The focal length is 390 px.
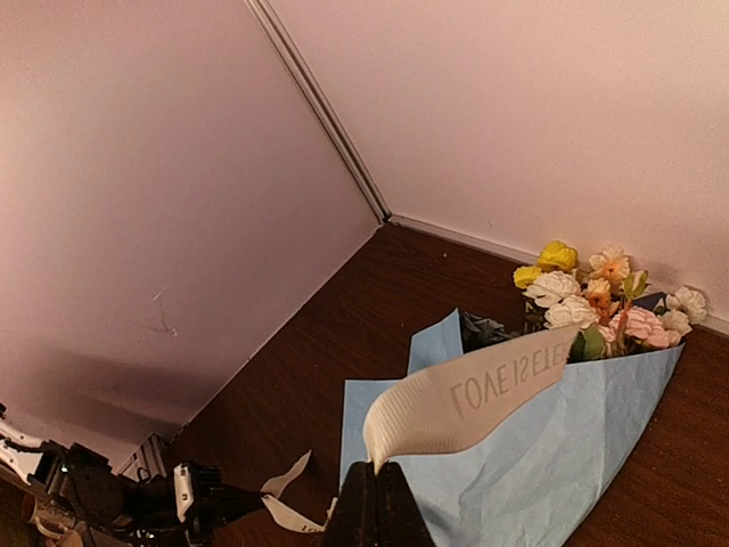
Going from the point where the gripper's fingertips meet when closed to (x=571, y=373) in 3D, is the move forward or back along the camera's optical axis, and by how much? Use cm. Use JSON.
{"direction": "forward", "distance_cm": 23.8}

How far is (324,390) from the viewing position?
1.968ft

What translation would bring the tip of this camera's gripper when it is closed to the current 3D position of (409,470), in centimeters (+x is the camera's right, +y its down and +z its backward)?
(3.8, 14.8, -26.6)

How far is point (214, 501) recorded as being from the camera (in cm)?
33.6

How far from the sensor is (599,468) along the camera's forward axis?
0.304 metres

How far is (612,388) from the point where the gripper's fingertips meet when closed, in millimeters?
333

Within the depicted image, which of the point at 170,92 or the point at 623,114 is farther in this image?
the point at 170,92

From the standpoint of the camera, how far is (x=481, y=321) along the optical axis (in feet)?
1.396

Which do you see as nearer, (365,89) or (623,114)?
(623,114)

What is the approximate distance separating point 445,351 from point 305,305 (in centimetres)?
41.3

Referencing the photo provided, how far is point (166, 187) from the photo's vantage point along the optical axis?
0.607 m

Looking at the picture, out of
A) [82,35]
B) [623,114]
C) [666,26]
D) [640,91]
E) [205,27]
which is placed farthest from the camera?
[205,27]

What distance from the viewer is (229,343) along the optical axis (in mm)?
767

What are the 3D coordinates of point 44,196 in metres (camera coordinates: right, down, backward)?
(-0.538, -0.123, -0.473)

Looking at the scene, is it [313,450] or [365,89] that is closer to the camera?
[313,450]

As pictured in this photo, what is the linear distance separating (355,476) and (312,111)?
759 millimetres

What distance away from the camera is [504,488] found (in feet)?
1.046

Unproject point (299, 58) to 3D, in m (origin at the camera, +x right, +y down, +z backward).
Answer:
(-0.138, -0.411, -0.663)

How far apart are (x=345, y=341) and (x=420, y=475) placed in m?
0.331

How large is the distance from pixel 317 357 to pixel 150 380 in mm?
360

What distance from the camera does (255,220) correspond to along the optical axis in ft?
2.404

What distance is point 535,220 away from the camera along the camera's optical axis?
553 mm

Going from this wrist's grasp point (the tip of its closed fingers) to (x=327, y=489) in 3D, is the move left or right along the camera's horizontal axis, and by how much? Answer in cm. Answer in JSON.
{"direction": "left", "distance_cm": 6.0}

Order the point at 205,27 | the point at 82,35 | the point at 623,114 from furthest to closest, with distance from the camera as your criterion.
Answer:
the point at 205,27 → the point at 82,35 → the point at 623,114

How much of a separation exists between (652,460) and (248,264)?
2.422 ft

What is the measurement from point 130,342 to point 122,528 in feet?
1.432

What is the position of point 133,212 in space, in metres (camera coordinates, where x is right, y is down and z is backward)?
(-0.411, -0.102, -0.581)
